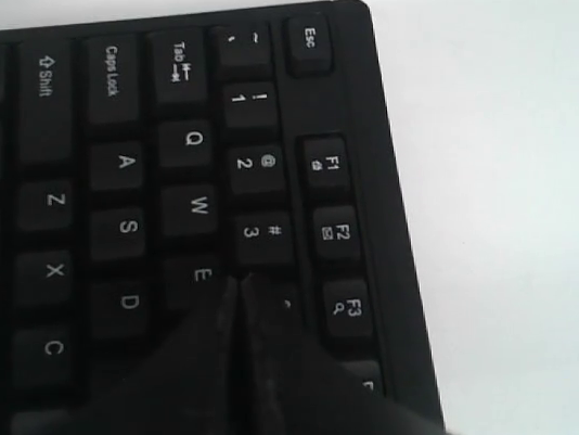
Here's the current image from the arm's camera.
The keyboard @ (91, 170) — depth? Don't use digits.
Fifteen centimetres.
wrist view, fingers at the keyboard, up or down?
Up.
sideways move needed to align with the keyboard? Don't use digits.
Left by four centimetres.
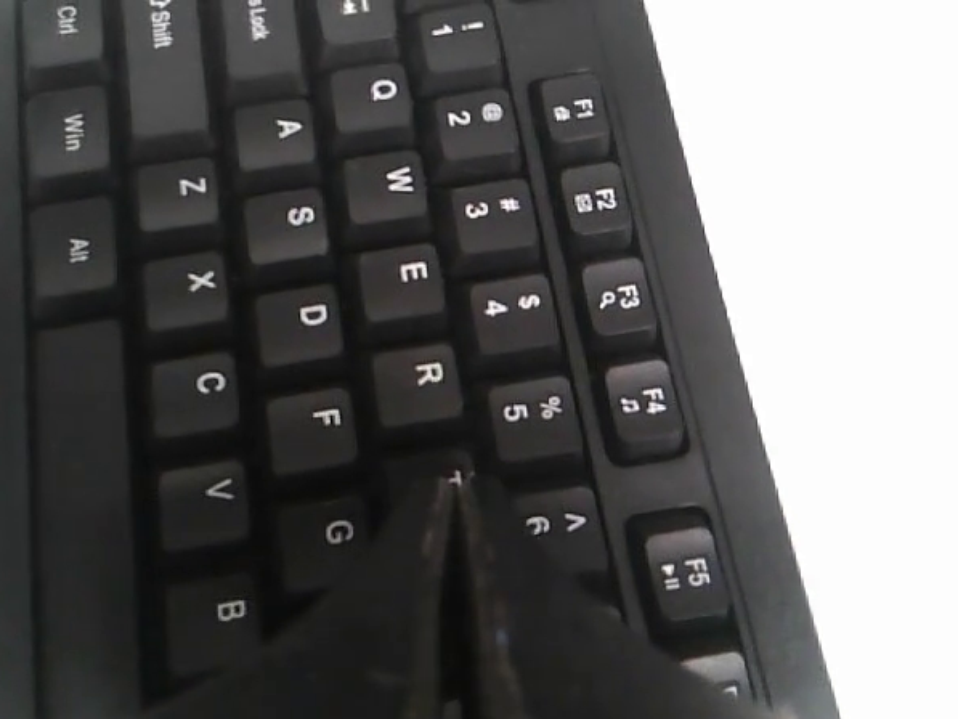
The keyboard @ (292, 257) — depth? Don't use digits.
Fourteen centimetres.
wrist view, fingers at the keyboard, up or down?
Up.
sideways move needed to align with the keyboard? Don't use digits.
Left by three centimetres.
